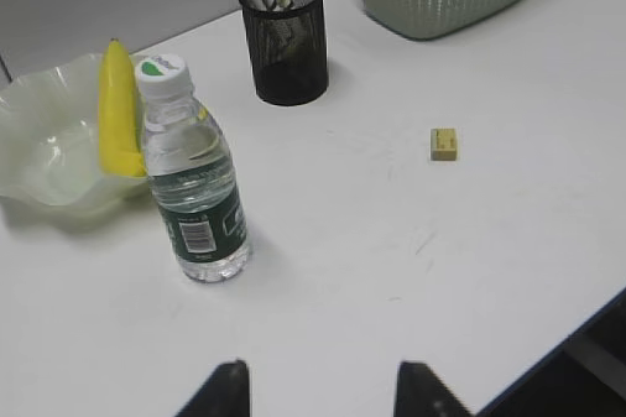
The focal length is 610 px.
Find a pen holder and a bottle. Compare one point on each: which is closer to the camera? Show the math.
Pen holder: at (286, 41), depth ≈ 57.1 cm
Bottle: at (189, 168), depth ≈ 38.9 cm
Depths: 38.9 < 57.1
Answer: bottle
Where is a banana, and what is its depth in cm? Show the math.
Location: (118, 146)
Edges: (99, 110), (136, 106)
Span in the image = √((136 − 99)² + (110 − 106)²) = 37 px
Actual span ≈ 3.3 cm
Depth = focal length × actual span / span in the image = 610 × 3.3 / 37 = 54.4 cm
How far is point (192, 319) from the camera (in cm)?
44.5
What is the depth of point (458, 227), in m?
0.485
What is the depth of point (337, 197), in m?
0.521
